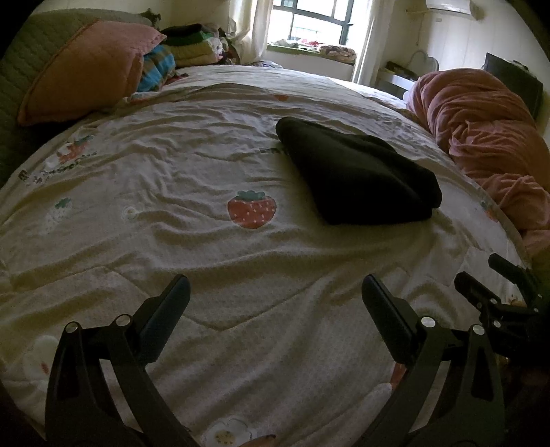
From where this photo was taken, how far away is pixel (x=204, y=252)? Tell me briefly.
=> Its depth is about 187 millimeters.
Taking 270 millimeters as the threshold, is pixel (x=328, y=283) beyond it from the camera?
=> nope
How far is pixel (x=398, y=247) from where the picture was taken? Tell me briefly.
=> Close to 215 millimeters.
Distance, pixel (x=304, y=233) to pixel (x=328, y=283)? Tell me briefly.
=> Approximately 62 millimeters.
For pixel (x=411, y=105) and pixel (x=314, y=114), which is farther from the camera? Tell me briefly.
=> The farther one is pixel (x=411, y=105).
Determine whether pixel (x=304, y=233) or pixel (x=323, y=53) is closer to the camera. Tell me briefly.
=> Pixel (x=304, y=233) is closer to the camera.
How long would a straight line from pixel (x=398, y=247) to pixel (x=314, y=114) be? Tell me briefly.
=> I'd say 440 millimeters.
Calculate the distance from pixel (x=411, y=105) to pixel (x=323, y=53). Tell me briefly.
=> 2063 millimeters
